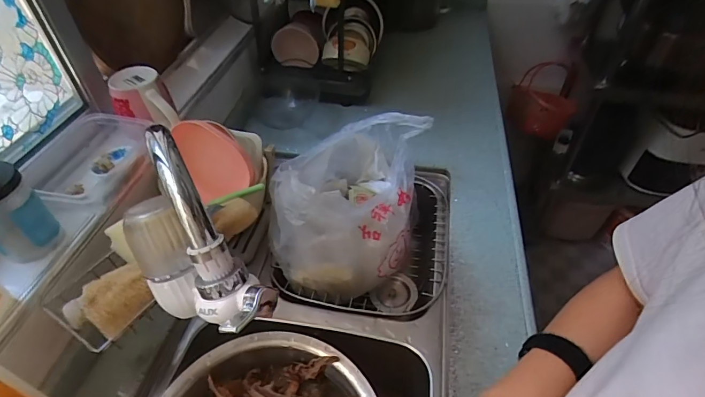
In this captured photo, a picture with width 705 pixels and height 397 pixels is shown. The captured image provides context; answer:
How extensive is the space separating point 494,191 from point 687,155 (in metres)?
0.90

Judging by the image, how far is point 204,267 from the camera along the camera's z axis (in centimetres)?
33.2

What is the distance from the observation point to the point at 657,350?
0.25m

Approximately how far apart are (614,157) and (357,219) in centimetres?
115.1

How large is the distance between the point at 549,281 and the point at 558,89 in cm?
72.2

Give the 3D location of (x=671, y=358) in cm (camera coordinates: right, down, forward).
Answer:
(19.1, 9.6, 24.0)

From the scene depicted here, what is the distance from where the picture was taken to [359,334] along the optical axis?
0.59 meters

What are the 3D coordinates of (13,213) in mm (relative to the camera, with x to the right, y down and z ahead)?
(-381, 17, 451)

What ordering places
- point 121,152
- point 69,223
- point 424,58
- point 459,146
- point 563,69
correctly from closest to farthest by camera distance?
point 69,223, point 121,152, point 459,146, point 424,58, point 563,69

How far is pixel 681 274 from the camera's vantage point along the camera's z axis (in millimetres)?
290

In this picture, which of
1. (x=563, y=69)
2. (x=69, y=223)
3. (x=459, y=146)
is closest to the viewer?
(x=69, y=223)

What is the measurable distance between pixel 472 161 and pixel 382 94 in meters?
0.43

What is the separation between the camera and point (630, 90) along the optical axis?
1.08 m

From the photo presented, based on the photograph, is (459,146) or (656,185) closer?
(459,146)

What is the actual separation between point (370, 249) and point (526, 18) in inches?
40.11

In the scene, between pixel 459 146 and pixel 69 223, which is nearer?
pixel 69 223

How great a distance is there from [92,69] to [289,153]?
375 millimetres

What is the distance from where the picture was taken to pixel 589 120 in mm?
1202

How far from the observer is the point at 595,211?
1605 mm

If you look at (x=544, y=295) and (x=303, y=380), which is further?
(x=544, y=295)

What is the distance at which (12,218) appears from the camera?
0.45 metres

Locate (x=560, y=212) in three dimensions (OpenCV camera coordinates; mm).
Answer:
(844, 55, 1627)

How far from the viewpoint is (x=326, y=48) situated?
37.37 inches
